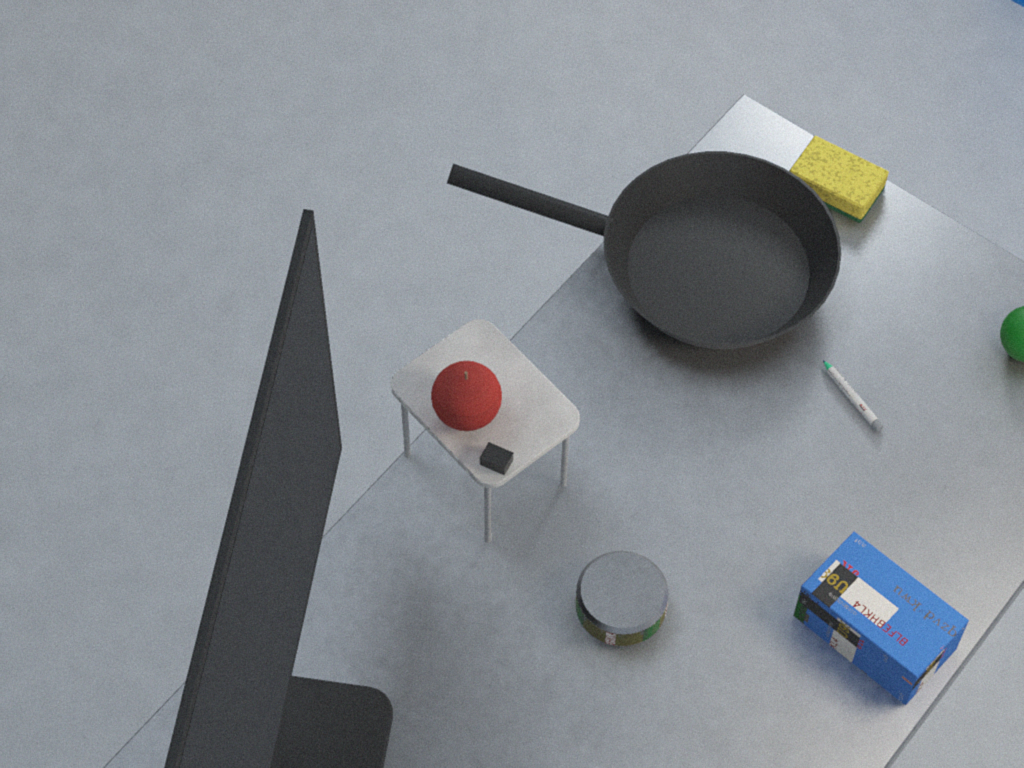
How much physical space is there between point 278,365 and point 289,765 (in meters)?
0.474

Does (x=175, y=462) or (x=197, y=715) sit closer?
(x=197, y=715)

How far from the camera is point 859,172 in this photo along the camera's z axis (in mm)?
2234

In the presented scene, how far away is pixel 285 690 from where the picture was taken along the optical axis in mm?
1819

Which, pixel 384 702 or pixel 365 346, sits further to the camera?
pixel 365 346

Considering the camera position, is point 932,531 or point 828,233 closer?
point 932,531

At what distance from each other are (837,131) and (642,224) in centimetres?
103.5

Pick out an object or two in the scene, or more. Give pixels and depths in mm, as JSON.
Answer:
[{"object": "box", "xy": [880, 617], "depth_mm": 1926}, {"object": "can", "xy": [621, 598], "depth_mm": 1966}]

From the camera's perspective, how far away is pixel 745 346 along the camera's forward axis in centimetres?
214.2

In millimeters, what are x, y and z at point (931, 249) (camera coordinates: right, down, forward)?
(433, -139, 2218)

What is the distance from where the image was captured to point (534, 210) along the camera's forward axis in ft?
7.153

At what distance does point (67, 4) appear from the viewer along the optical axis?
329.9cm

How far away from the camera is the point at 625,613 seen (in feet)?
6.425

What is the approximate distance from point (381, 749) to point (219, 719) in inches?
15.53

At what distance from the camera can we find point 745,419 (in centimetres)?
210.9

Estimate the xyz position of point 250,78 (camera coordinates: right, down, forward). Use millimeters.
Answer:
(-393, -459, 3224)

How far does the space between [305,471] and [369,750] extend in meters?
0.293

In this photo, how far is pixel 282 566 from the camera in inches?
67.82
